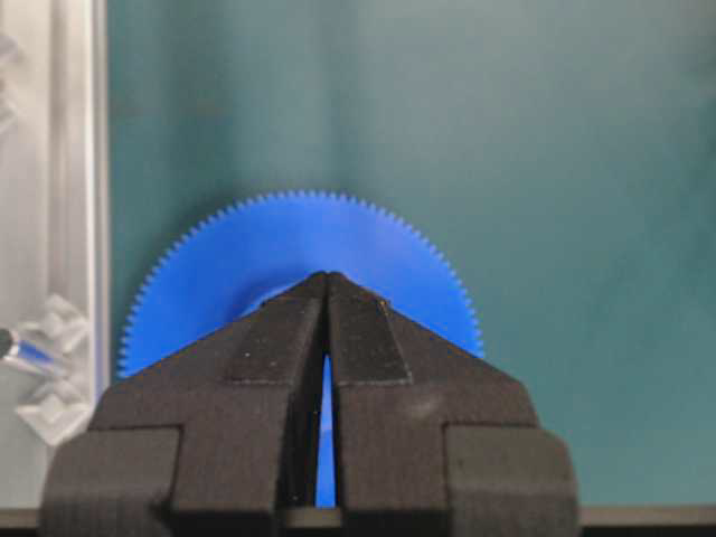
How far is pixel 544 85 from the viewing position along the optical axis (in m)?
0.350

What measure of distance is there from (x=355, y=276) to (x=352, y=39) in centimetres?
12.6

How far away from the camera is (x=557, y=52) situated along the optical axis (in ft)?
1.171

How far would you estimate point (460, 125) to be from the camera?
0.343 m

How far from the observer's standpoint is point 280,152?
1.090 feet

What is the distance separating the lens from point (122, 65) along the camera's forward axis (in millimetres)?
345

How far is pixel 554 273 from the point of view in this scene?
1.062ft

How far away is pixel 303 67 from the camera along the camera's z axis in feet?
1.139

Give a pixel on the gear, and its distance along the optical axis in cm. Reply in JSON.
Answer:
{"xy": [225, 253], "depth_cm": 31.1}

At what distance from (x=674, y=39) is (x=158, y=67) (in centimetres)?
26.1

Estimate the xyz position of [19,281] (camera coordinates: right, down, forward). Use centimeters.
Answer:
(-13.0, 0.7, 28.5)

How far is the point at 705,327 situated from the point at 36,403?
0.931ft

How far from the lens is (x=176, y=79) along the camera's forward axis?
34.3cm

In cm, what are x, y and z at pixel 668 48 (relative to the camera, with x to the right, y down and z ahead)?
(16.5, -10.9, 36.0)

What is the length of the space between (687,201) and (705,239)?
0.065ft
